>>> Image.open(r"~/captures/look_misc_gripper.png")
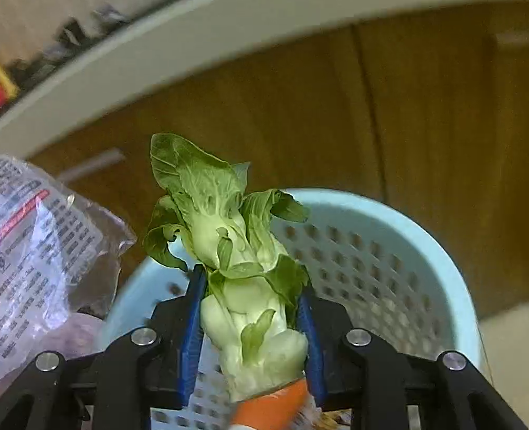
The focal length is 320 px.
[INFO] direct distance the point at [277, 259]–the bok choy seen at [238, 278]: 17 mm
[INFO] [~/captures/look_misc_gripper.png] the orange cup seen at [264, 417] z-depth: 291 mm
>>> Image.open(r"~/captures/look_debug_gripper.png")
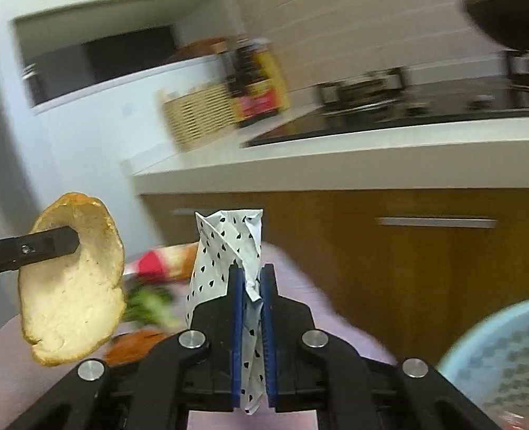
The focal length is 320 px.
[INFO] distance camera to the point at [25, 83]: 542 mm
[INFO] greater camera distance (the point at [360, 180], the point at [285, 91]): the point at [285, 91]
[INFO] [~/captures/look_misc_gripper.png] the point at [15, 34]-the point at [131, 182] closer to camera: the point at [131, 182]
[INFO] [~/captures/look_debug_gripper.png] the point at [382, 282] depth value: 450 mm
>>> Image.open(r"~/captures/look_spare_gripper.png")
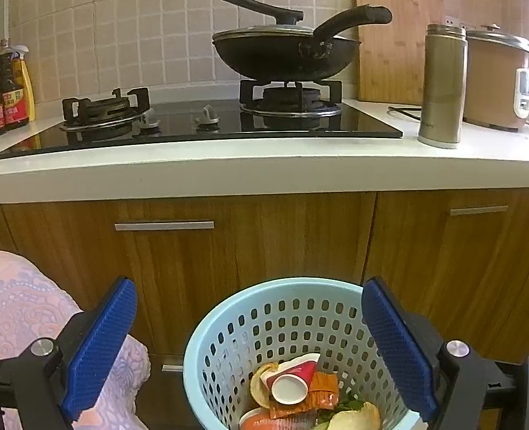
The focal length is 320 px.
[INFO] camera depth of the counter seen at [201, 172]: 387 mm
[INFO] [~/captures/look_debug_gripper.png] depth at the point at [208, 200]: 620 mm
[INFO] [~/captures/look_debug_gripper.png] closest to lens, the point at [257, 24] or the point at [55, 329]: the point at [55, 329]
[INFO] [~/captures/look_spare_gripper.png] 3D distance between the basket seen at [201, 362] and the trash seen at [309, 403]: 190 mm
